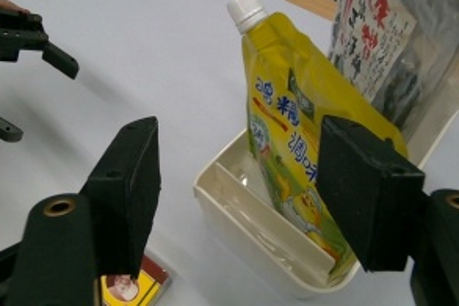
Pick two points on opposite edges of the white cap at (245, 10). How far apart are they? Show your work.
Physical size ≈ 1.9 cm
Edge pixels: (233, 19), (259, 2)
Apparent size = √((259 − 233)² + (19 − 2)²) = 31 px
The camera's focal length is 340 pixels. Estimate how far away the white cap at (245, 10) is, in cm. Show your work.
Depth = focal length × physical size ÷ apparent size = 340 × 1.9 ÷ 31 = 20.8 cm
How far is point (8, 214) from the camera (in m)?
0.35
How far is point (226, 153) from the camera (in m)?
0.33
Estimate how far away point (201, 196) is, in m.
0.27
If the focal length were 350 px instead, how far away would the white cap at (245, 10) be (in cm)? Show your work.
Depth = focal length × physical size ÷ apparent size = 350 × 1.9 ÷ 31 = 21.5 cm
